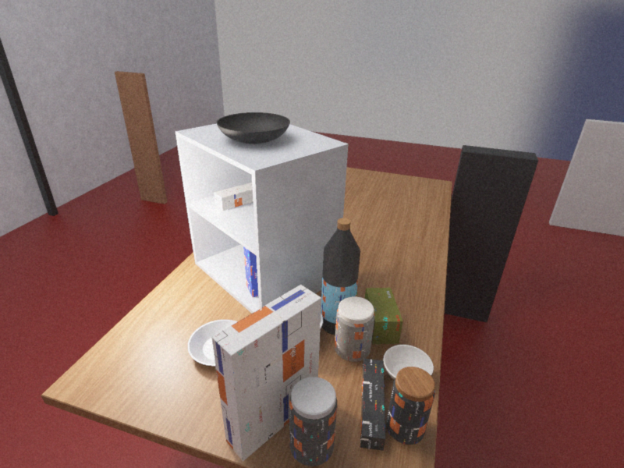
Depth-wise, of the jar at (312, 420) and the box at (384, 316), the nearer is the jar.
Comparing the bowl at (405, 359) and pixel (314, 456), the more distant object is the bowl at (405, 359).
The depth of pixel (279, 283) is 106.5 centimetres.
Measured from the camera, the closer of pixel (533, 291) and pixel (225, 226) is pixel (225, 226).
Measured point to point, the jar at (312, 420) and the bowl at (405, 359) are 36.1 centimetres apart.
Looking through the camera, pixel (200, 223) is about 125.0 centimetres away.
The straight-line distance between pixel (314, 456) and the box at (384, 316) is 37.7 centimetres.
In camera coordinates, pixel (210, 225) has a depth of 127.8 centimetres.
